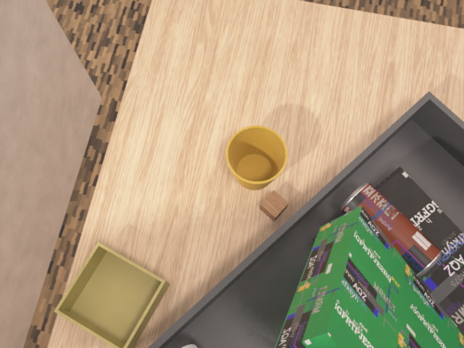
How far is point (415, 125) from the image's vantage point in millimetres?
761

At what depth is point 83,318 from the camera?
677 mm

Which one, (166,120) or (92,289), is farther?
(166,120)

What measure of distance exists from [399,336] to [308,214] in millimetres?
278

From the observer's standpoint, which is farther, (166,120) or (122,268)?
(166,120)

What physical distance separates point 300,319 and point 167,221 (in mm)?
344

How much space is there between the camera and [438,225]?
2.242 ft

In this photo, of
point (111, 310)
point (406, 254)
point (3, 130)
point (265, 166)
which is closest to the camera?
point (406, 254)

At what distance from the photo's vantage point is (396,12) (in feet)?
5.028

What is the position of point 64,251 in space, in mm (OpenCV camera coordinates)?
(-450, 207, 1315)

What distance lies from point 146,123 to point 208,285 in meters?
0.267

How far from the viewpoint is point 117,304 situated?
0.683 m

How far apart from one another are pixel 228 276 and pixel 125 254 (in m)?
0.171

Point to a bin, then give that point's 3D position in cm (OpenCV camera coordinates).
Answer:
(112, 298), at (-16.7, 17.4, 68.5)

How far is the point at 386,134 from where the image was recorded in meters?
0.679

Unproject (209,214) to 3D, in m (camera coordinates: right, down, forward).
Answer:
(-0.034, 0.060, 0.723)

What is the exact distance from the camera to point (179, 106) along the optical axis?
776mm

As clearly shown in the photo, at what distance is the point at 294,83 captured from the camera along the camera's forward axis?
787 mm

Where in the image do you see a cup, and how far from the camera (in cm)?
(256, 156), 74.6 cm
